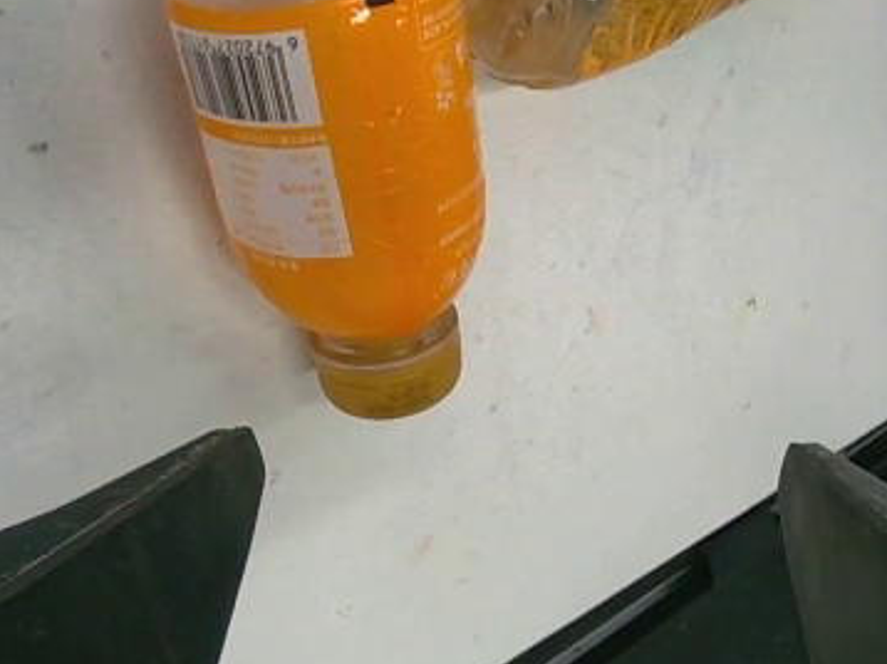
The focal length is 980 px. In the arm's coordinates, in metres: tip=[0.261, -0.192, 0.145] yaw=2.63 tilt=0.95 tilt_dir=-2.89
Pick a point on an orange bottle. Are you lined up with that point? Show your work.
Orange bottle: pixel (318, 28)
Spot straight below the gripper: (156, 307)
Gap right in the image ≈ 0.012 m
Gap up in the image ≈ 0.065 m
Image right, in the arm's axes = (cos(yaw), sin(yaw)) = (cos(2.63), sin(2.63)) = (-0.872, 0.490)
Image up, in the arm's axes = (-sin(yaw), cos(yaw)) = (-0.490, -0.872)
Move = gap right × image right + gap up × image up = 0.012 × (-0.872, 0.490) + 0.065 × (-0.490, -0.872) = (-0.042, -0.051) m
Goal = tip + move = (0.261, -0.192) + (-0.042, -0.051) = (0.219, -0.243) m
Length of the move = √((-0.042)² + (-0.051)²) = 0.066 m
Lined up (within 0.02 m)? 0.066 ≥ 0.02, so no
